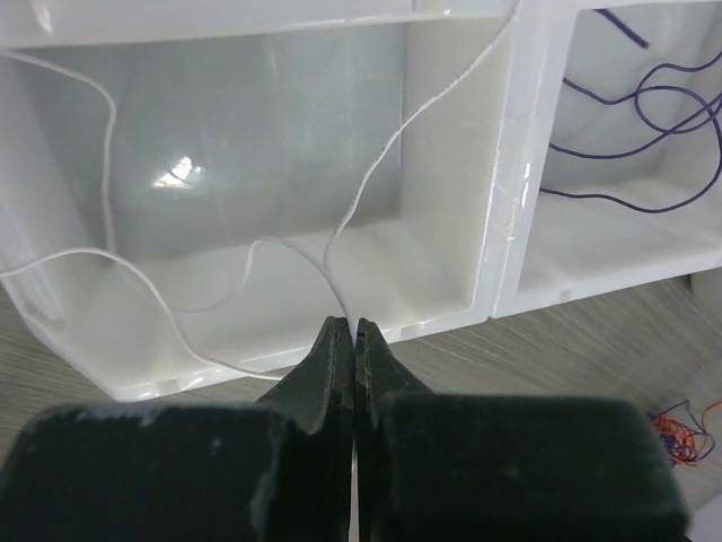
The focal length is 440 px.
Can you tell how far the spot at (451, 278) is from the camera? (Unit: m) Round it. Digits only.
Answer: 0.18
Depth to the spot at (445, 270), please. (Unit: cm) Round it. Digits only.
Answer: 18
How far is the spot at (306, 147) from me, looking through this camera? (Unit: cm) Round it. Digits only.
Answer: 20
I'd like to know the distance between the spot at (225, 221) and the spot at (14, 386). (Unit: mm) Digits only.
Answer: 142
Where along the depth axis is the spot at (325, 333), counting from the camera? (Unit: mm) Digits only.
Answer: 125
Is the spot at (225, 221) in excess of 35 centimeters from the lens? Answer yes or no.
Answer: no
